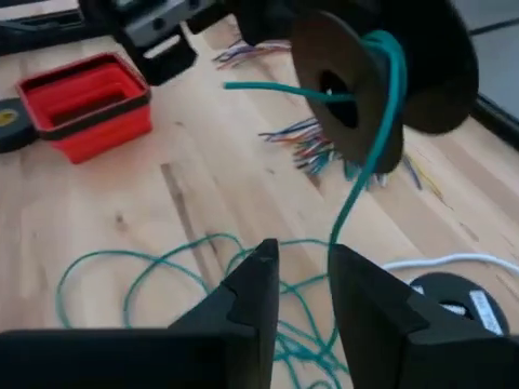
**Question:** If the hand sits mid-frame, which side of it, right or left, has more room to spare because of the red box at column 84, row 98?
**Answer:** right

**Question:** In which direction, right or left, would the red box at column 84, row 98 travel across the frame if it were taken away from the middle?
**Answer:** left

